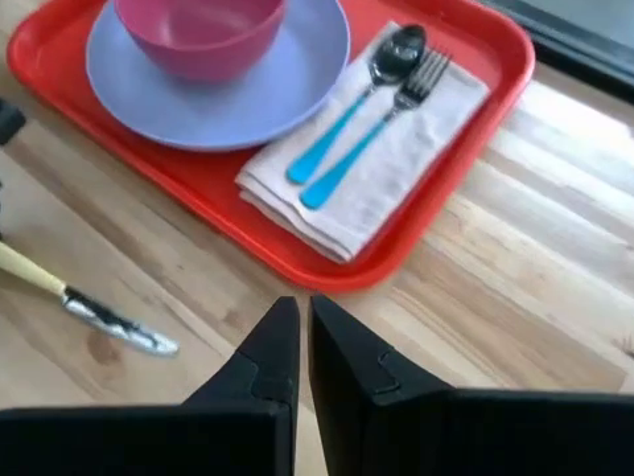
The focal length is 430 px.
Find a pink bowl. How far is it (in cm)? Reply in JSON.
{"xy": [208, 32], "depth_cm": 42.0}
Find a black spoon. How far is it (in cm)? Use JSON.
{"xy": [396, 58], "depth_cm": 40.3}
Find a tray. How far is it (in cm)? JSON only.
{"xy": [486, 41], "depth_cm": 43.5}
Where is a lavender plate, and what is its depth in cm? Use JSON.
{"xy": [205, 118], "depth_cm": 40.3}
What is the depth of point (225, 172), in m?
0.386
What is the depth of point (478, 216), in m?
0.363
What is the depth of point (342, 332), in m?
0.081
